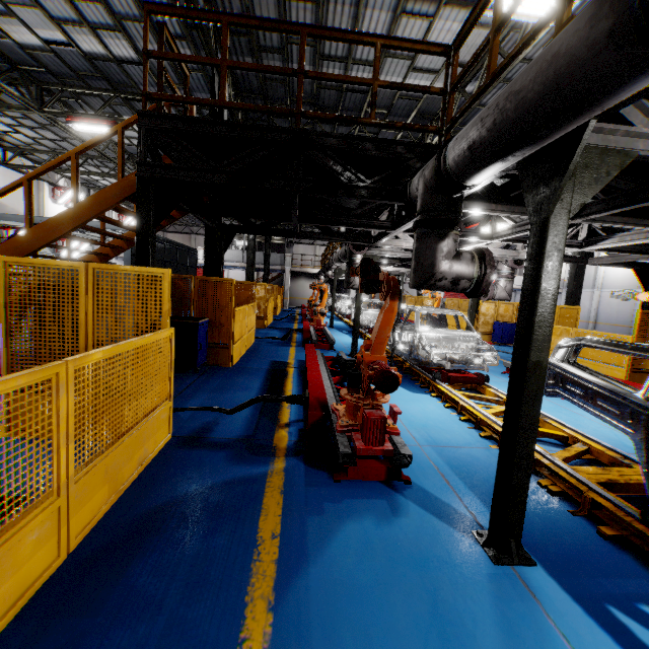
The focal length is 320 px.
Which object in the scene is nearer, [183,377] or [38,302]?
[38,302]

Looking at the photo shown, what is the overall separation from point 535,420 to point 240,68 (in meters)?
5.24

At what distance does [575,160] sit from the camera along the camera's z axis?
2.25m

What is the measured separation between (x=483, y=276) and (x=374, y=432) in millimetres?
2120

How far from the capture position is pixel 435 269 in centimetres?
355

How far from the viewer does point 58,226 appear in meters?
5.67

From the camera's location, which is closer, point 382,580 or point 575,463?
point 382,580

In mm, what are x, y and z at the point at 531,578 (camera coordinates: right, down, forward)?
(1638, 2006, 2562)

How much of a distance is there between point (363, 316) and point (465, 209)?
36.0 ft

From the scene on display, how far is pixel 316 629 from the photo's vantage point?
6.75 feet

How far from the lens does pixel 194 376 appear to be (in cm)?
725

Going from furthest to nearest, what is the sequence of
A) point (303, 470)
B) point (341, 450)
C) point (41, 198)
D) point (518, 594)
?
point (41, 198), point (303, 470), point (341, 450), point (518, 594)

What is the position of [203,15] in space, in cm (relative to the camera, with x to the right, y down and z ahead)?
(-154, -392, 412)

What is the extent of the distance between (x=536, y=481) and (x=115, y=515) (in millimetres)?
4623

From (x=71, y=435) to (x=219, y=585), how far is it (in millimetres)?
1528

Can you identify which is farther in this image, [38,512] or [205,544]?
[205,544]

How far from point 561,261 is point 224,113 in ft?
33.6

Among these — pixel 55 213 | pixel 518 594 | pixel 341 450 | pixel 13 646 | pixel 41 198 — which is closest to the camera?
pixel 13 646

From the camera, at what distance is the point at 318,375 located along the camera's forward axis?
580 centimetres

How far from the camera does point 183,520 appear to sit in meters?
2.89

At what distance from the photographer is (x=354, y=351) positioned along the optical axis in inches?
423

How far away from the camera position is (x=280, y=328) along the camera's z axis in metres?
17.0

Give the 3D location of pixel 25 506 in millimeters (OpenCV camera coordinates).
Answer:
(-2689, 1639, 2922)
